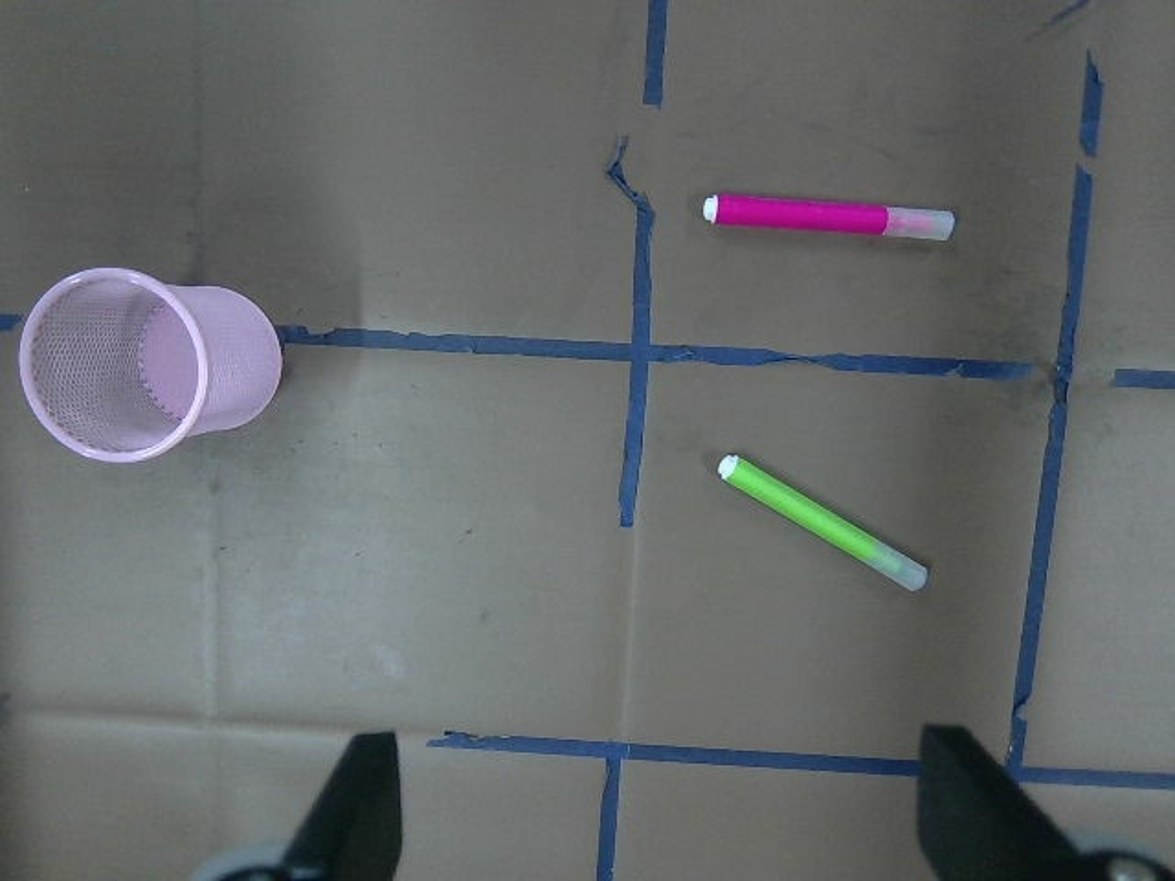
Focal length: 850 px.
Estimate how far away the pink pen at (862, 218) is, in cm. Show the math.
Real size ≈ 13.6 cm
Opposite edges: (703, 207), (952, 225)
Size in the image = sqrt((952 - 703)^2 + (225 - 207)^2) = 250 px
Depth = focal length * real size / size in the image = 850 * 13.6 / 250 = 46.2 cm
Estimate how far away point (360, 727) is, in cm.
51.3
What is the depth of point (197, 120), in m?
0.471
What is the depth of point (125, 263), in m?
0.481
